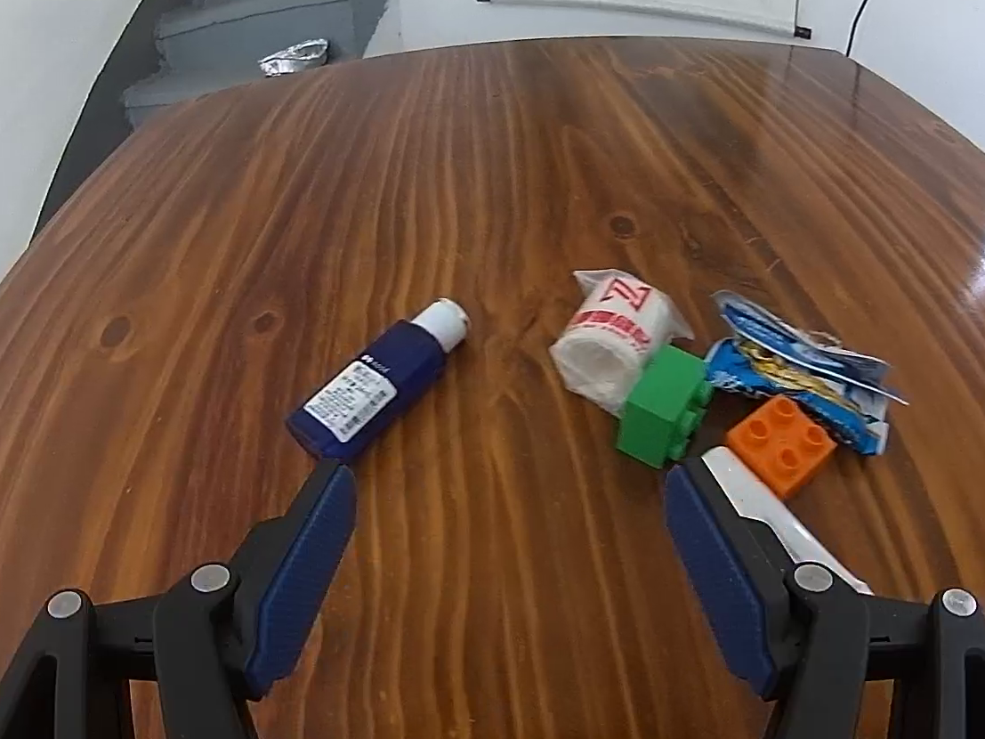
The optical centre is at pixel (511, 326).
I need the 3D location of the small dark blue bottle in the camera's coordinate frame (x right, y up, z backward). What is it in millimetres?
Answer:
(-44, -18, -211)
